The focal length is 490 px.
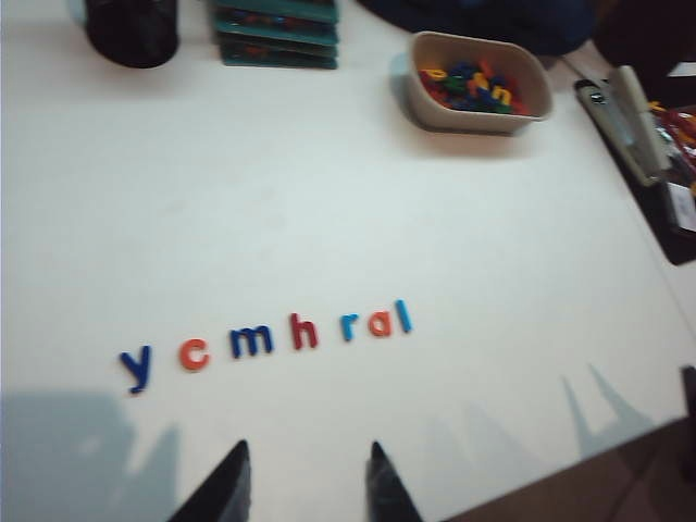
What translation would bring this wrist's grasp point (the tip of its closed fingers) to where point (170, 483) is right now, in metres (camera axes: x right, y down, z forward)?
(-0.126, 0.122, 0.264)

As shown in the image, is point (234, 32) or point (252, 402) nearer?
point (252, 402)

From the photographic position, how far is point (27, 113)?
0.428m

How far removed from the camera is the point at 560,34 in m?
0.617

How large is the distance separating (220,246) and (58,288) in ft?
0.418

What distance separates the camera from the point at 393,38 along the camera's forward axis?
0.618m

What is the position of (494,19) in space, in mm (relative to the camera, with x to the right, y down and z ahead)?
(167, -297, 606)

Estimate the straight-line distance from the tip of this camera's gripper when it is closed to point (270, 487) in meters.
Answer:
0.319

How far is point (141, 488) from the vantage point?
0.352 meters

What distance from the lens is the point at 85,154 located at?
0.431 m

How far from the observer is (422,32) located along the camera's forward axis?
56.5 centimetres

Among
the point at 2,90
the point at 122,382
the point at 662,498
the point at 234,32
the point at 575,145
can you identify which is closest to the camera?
the point at 122,382

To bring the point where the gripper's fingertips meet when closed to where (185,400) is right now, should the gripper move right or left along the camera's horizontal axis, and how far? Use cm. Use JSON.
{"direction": "left", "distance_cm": 12.3}

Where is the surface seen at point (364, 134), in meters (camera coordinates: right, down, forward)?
(0.008, -0.141, 0.544)

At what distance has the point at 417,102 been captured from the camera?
0.555 meters

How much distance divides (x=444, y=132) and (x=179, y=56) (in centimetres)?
30.0

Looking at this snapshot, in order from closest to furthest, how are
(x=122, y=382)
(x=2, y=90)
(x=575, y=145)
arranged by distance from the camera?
(x=122, y=382) → (x=2, y=90) → (x=575, y=145)

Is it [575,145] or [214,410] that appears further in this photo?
[575,145]

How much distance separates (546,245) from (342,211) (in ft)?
0.809

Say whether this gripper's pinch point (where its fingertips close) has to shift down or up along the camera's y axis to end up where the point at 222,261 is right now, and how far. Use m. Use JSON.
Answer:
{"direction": "up", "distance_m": 0.039}

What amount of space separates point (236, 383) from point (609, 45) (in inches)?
28.91

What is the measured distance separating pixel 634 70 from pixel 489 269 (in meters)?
0.470

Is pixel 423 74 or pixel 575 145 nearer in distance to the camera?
pixel 423 74

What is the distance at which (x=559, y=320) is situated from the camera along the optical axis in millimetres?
533

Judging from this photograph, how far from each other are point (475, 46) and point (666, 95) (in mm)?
380

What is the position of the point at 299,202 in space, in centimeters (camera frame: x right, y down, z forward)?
(-5.7, -5.8, 48.4)

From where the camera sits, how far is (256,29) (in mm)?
513
